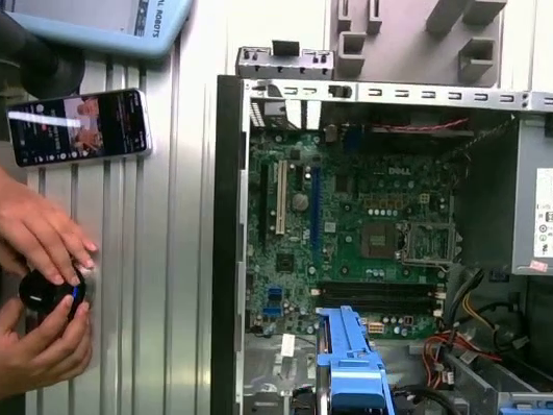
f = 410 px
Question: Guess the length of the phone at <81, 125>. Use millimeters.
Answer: Somewhere around 165 millimeters.

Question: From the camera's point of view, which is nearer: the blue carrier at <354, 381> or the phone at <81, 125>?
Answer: It looks like the blue carrier is nearer.

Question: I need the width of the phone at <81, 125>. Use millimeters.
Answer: Around 75 millimeters across.

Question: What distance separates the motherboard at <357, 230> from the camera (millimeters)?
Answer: It's 495 millimeters away.

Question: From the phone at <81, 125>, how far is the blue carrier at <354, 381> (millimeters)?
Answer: 496 millimeters

